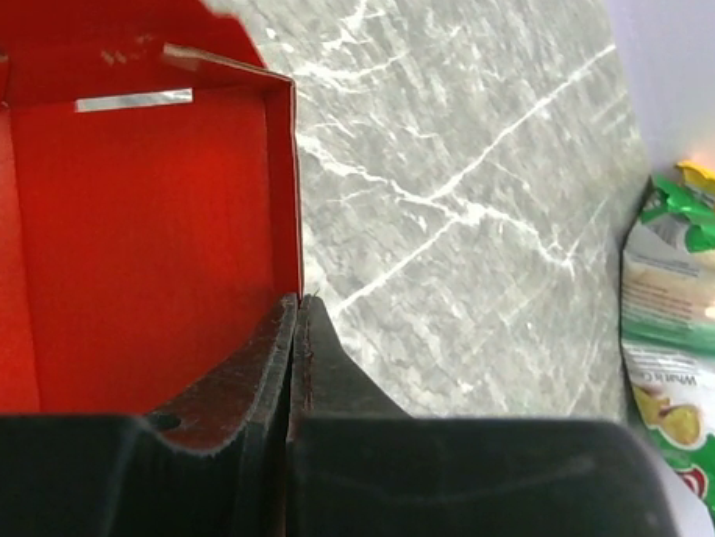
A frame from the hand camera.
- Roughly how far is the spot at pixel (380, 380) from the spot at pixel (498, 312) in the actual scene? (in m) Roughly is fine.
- Approx. 0.12 m.
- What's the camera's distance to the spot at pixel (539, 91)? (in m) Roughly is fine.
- Approx. 0.43 m.
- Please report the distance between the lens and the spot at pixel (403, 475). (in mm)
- Approx. 32 mm.
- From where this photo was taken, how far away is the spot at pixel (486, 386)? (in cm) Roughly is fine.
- Approx. 39 cm.
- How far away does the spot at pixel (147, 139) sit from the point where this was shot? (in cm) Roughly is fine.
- Approx. 15 cm.
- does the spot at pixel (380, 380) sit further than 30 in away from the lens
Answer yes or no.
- No.
